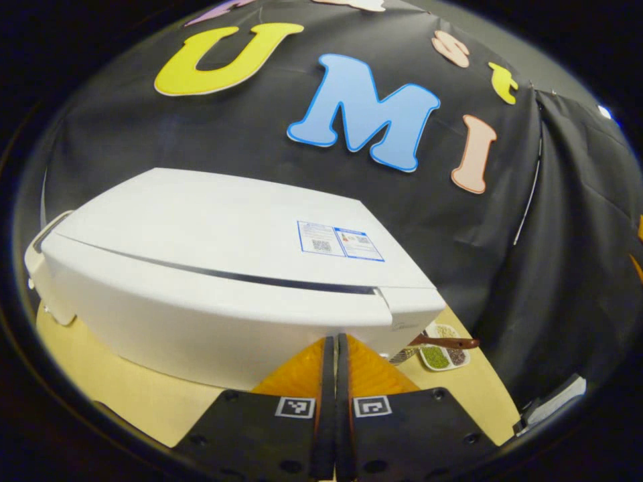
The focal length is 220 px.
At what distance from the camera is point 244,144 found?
0.419 metres

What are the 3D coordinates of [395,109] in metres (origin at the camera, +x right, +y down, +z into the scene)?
(0.182, -0.387, 0.428)

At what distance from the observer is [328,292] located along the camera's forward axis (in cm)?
14.9

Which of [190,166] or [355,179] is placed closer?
[190,166]

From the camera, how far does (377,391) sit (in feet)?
0.232

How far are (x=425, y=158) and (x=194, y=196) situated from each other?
0.573m

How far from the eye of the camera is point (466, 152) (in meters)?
0.515

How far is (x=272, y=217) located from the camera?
23.0 centimetres

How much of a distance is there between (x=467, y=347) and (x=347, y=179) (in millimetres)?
488

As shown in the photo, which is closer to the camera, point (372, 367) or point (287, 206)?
point (372, 367)

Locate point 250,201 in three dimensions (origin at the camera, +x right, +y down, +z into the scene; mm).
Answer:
(-89, -56, 255)

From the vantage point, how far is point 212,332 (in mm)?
122

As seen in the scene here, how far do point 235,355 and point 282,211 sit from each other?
186 mm

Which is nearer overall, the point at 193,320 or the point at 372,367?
the point at 372,367

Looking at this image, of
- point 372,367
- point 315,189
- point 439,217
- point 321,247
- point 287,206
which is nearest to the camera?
point 372,367

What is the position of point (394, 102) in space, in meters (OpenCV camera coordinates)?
(0.180, -0.408, 0.415)

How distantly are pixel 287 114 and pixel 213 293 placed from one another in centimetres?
46.1

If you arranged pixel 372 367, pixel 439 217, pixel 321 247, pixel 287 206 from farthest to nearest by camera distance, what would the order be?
1. pixel 439 217
2. pixel 287 206
3. pixel 321 247
4. pixel 372 367

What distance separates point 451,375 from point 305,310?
50.4cm

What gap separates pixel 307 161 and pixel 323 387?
1.626ft

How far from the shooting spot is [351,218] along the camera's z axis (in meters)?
0.297

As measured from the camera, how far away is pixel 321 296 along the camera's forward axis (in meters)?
0.144

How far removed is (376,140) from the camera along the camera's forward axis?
0.476m
